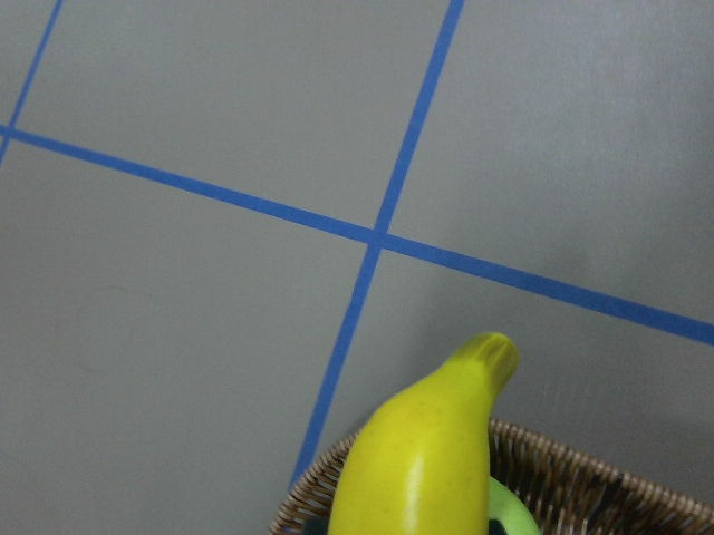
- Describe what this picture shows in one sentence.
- A yellow banana is seen above a woven basket with a green object in it, on a pale surface crossed by blue lines.
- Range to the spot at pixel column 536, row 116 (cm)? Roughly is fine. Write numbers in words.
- Thirty-one centimetres.
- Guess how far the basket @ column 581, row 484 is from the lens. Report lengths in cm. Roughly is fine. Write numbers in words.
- Twenty-four centimetres.
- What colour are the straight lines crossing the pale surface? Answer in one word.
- Blue
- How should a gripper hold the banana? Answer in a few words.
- Gently, around its middle
